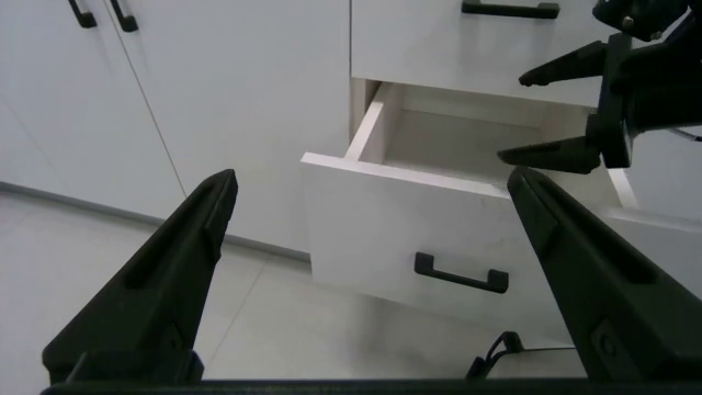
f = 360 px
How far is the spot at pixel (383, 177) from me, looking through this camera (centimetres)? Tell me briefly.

Roughly 35.4 cm from the viewpoint.

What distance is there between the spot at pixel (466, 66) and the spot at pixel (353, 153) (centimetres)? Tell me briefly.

Straight line: 18.2 cm.

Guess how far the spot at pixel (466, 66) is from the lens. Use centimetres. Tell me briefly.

Approximately 45.6 cm.

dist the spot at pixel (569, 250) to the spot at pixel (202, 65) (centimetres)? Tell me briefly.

Around 58.8 cm.

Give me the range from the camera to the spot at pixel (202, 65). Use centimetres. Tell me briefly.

Roughly 55.6 cm.

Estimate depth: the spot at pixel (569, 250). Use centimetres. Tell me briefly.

9.8 cm.

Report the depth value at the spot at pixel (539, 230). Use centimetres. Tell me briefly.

I'd say 11.2 cm.

